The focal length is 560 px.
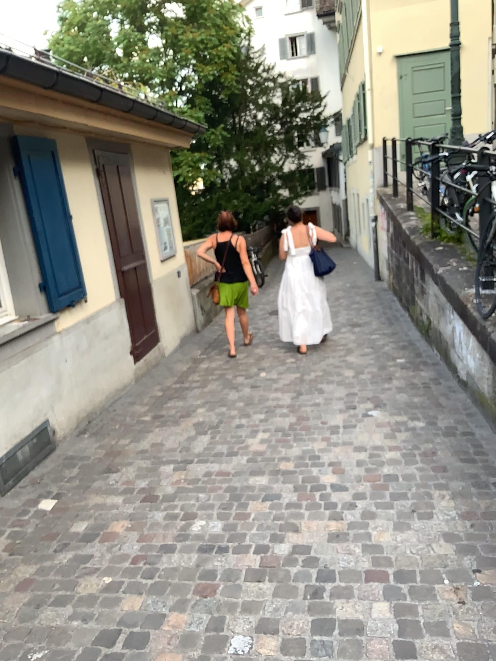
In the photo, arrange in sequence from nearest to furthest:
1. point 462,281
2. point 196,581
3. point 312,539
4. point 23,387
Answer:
point 196,581 < point 312,539 < point 23,387 < point 462,281

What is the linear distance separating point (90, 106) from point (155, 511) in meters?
3.08

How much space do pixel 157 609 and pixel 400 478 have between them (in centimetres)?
151

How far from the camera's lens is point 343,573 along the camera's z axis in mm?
2322

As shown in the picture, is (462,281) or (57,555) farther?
(462,281)

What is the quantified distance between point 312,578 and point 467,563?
65 cm

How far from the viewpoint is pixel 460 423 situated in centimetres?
376

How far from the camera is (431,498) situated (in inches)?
112

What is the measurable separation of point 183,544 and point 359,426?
170cm

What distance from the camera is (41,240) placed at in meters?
4.07

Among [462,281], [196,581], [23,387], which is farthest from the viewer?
[462,281]

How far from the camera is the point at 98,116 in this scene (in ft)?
14.6

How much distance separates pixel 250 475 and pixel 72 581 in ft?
3.95

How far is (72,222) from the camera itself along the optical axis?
452 centimetres

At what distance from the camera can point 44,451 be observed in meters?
3.81

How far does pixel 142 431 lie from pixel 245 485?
1.35 meters

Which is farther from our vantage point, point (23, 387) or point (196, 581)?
point (23, 387)

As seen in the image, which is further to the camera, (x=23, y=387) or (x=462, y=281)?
(x=462, y=281)

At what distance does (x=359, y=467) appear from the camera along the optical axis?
3.28m

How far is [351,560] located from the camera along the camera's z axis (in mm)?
2402

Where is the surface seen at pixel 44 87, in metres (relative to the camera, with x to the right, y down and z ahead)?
(-1.33, -1.56, 3.60)

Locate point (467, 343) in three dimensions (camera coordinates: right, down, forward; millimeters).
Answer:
(1662, 113, 4227)

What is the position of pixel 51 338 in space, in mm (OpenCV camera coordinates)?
(-1438, 71, 4051)
